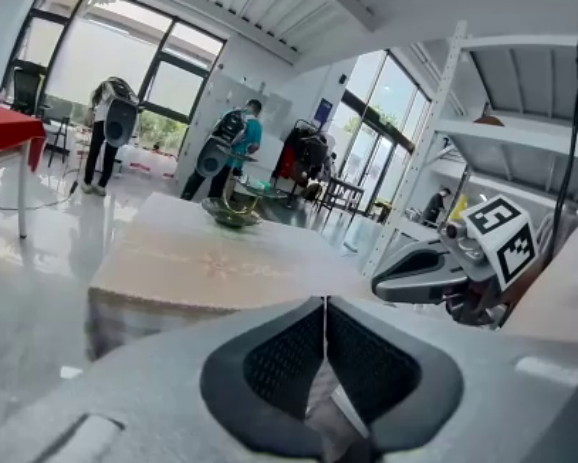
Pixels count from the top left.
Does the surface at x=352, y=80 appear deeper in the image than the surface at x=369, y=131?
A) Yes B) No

B)

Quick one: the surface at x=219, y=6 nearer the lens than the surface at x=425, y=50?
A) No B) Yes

B)

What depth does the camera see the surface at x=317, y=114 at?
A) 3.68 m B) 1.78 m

A)

